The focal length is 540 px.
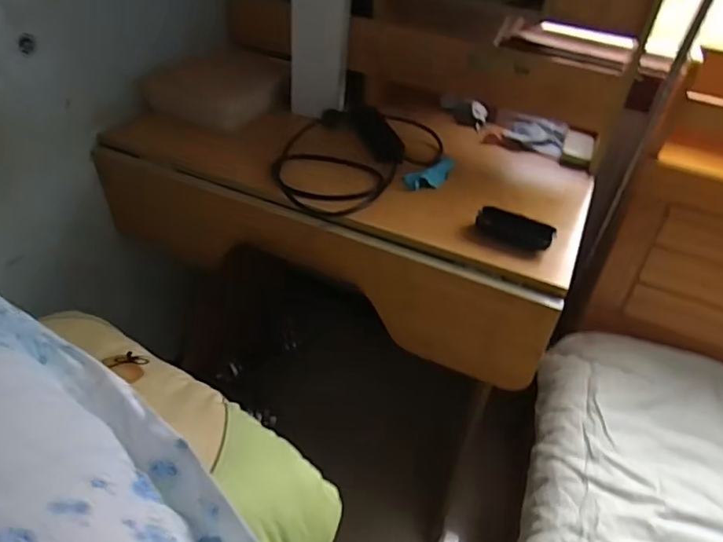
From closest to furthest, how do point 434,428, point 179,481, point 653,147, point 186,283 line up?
point 179,481
point 653,147
point 186,283
point 434,428

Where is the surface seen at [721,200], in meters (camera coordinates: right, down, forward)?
(0.614, -0.120, 0.919)

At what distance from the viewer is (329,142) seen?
0.957 m

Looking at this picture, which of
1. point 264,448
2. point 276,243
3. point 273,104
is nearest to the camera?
point 264,448

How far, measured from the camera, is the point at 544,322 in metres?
0.728

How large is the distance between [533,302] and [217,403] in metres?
0.423

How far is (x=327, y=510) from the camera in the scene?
1.778ft

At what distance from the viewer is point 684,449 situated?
2.750 ft

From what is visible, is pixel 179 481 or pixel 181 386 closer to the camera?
pixel 179 481

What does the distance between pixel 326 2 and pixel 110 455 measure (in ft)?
2.723

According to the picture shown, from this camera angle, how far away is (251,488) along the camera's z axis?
0.492m

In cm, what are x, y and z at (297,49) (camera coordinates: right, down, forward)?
(-11.5, -39.6, 97.2)

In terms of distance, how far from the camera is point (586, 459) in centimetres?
82.2

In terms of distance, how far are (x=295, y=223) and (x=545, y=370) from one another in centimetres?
57.4

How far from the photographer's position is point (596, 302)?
1.056 meters

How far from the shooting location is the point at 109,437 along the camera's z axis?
0.321m

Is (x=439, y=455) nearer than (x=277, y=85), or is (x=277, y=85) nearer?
(x=277, y=85)

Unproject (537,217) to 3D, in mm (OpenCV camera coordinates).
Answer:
(273, -83, 837)

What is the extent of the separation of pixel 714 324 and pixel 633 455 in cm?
35.7

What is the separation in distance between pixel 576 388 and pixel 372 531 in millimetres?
617

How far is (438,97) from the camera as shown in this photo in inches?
45.53

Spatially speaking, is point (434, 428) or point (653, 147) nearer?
point (653, 147)

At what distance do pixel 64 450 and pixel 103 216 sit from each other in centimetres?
77.0
